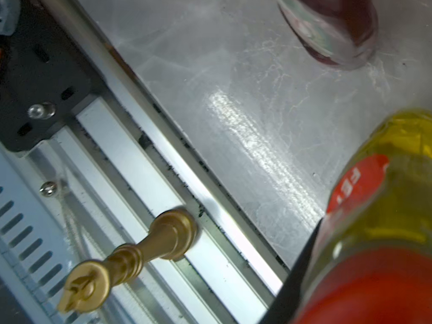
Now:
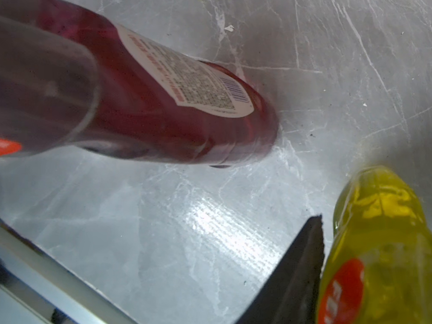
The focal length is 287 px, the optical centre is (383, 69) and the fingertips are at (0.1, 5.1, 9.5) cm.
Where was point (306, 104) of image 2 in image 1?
[406, 32]
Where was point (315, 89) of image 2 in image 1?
[418, 21]
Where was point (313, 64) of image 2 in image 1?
out of view
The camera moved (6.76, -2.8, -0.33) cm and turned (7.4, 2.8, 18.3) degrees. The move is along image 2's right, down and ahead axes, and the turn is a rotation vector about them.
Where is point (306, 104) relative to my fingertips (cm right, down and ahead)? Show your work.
In image 1: (406, 32)
Lens distortion: small
Corrected for the turn = (406, 32) rotated by (-7.4, -2.8, -18.3) degrees = (385, 66)
Parallax in x = 385 − 306 = 79 px
Pixels from centre = 385 − 383 = 2 px
Depth = (focal length × move right − pixels from centre × move ahead) ÷ parallax = (287 × 6.76 − 2 × (-0.33)) ÷ 79 = (1940.12 − (-0.66)) ÷ 79 = 1940.78 ÷ 79 = 24.6 cm
Right of the camera ≈ -6.7 cm
Down from the camera ≈ 2.7 cm
Offset = (right, down, depth) − fingertips = (-6.7, 2.7, 24.6) − (0.1, 5.1, 9.5) = (-6.8, -2.4, 15.1) cm
Between the fingers? no
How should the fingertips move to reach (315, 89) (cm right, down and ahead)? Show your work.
In image 1: (418, 21)
Lens distortion: small
Corrected for the turn = (418, 21) rotated by (-7.4, -2.8, -18.3) degrees = (393, 52)
Parallax in x = 393 − 315 = 78 px
Pixels from centre = 393 − 383 = 10 px
Depth = (focal length × move right − pixels from centre × move ahead) ÷ parallax = (287 × 6.76 − 10 × (-0.33)) ÷ 78 = (1940.12 − (-3.3)) ÷ 78 = 1943.42 ÷ 78 = 24.9 cm
Right of the camera = (x − centre x) × depth ÷ focal length = (315 − 383) × 24.9 ÷ 287 = -5.9 cm
Down from the camera = (y − centre y) × depth ÷ focal length = (89 − 69) × 24.9 ÷ 287 = 1.7 cm
Offset = (right, down, depth) − fingertips = (-5.9, 1.7, 24.9) − (0.1, 5.1, 9.5) = (-6.0, -3.4, 15.4) cm
Between the fingers? no
